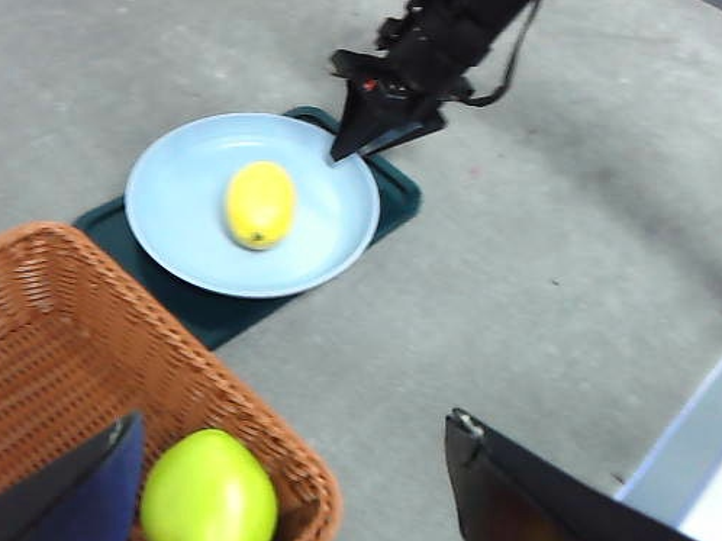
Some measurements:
In a camera coordinate system whose z axis points into the scene, would the green apple sit at a higher z than the lemon? Return JSON. -> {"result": "no"}
If you slide a sheet of paper up over the printed photo from its bottom edge, which of the green apple or the lemon gets hidden first? Return JSON. -> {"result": "the green apple"}
In the camera image, does the green apple fail to be on the gripper's right? Return JSON. -> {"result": "yes"}
